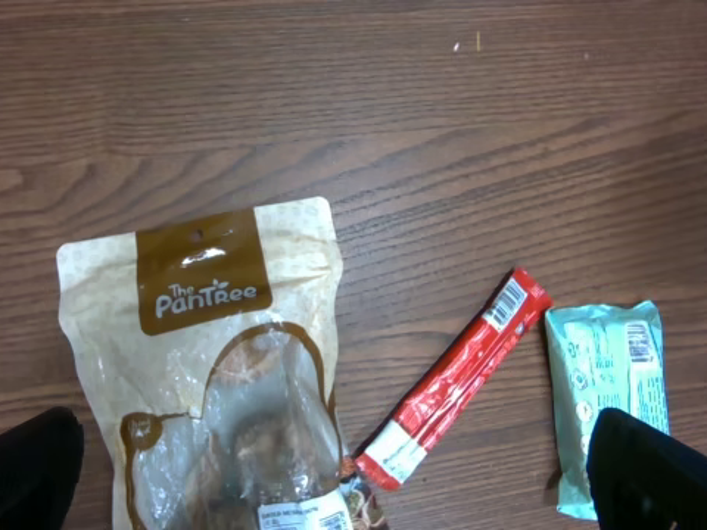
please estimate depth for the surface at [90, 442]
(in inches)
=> 10.1
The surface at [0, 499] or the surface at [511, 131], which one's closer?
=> surface at [0, 499]
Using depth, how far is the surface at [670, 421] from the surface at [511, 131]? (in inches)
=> 8.8
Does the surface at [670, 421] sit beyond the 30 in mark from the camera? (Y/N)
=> N
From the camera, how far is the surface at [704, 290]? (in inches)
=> 13.6
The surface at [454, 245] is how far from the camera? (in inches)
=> 12.2
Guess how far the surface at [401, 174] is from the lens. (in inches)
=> 12.1
